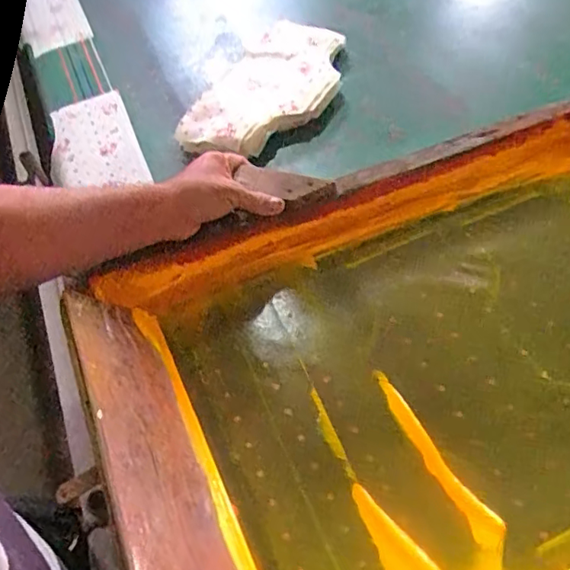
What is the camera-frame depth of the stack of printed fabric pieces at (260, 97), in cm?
88.5
